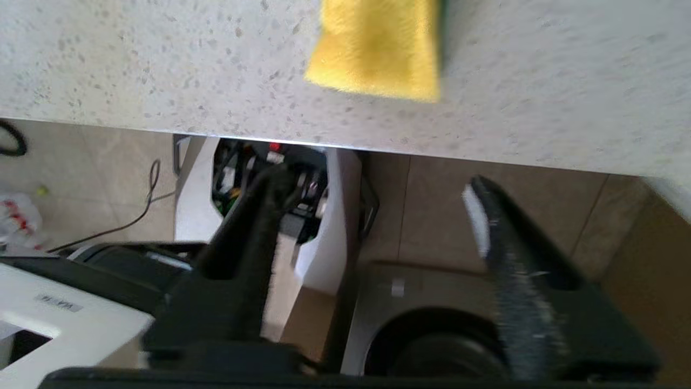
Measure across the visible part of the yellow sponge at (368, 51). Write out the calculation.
Actual size: about 5.3 cm
Opposite edges: (314, 51), (438, 51)
Size in pixels = 438 - 314 = 124 px
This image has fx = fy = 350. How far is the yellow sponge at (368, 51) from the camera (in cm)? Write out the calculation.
Depth = focal length * actual size / size in pixels = 350 * 5.3 / 124 = 15.0 cm
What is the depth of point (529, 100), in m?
0.160
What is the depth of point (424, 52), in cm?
14.1
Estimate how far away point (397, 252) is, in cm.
134.0
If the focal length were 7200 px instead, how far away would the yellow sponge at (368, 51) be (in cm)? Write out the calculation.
Depth = focal length * actual size / size in pixels = 7200 * 5.3 / 124 = 307.7 cm
